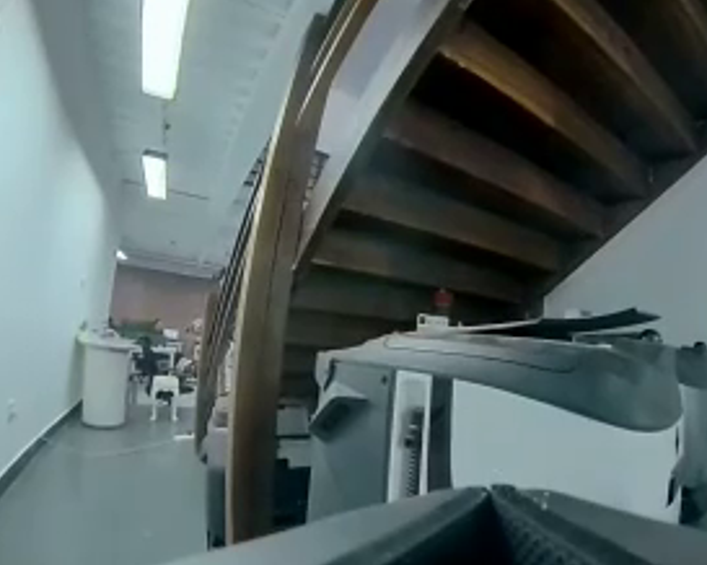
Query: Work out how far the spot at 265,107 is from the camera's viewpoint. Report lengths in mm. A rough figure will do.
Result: 2488 mm
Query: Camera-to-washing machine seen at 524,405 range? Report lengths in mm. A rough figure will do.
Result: 440 mm
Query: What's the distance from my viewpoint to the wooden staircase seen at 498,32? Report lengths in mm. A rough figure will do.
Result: 933 mm
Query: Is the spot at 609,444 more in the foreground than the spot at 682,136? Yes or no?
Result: yes
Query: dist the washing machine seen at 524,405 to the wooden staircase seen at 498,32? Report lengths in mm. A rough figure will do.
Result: 1004 mm
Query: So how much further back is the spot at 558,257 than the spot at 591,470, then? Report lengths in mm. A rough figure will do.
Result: 1289 mm
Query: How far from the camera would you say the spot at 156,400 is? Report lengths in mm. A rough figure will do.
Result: 4002 mm
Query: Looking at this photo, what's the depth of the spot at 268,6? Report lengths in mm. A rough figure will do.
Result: 1772 mm
